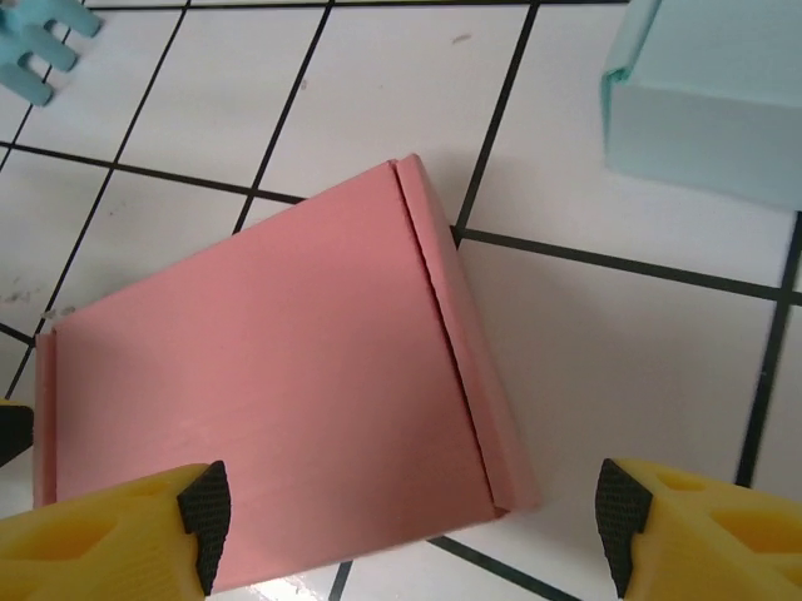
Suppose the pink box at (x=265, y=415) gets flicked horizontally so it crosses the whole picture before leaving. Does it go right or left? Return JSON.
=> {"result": "right"}
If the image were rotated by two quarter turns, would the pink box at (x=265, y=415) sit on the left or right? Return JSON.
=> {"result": "right"}
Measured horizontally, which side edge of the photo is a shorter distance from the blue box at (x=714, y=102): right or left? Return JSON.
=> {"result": "right"}
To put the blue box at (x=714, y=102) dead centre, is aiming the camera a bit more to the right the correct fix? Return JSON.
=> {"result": "yes"}
